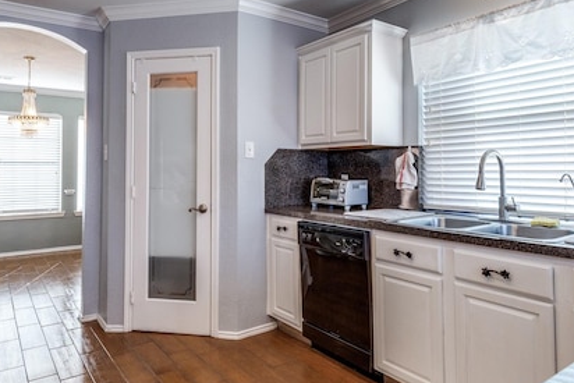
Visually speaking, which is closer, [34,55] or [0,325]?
[0,325]

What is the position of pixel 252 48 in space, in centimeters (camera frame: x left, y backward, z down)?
(25, -297, -104)

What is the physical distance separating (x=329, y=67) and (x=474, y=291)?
1781 millimetres

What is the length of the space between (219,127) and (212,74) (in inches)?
15.0

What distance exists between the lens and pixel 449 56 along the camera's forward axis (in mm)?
2603

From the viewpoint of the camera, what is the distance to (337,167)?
11.2ft

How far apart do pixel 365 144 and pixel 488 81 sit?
0.80 metres

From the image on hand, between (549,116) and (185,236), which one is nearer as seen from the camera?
(549,116)

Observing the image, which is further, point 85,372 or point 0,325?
point 0,325

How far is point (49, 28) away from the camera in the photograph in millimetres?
3027

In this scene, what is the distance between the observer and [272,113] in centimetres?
309

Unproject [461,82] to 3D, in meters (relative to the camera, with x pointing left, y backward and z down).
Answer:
(-1.08, -2.64, -0.68)

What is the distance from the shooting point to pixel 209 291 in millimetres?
2978

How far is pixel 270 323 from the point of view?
3126 mm

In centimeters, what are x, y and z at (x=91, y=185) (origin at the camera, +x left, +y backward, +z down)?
(155, -318, -5)

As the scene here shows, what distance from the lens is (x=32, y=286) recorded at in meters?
4.16

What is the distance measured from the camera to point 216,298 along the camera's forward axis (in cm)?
297

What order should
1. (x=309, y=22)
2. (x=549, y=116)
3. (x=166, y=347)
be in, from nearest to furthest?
(x=549, y=116) < (x=166, y=347) < (x=309, y=22)

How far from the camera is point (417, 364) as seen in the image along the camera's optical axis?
2126 mm

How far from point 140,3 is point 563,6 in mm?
2589

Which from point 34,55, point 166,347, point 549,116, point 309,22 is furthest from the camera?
point 34,55

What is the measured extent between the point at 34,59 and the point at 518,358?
489cm

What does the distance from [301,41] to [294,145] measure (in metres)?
0.84
